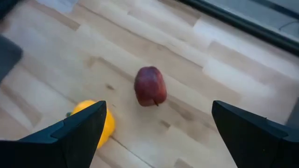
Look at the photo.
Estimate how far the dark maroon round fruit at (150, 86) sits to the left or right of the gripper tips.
0.7 cm left to line up with the dark maroon round fruit at (150, 86).

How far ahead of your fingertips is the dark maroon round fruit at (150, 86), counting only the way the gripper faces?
15.3 cm more.

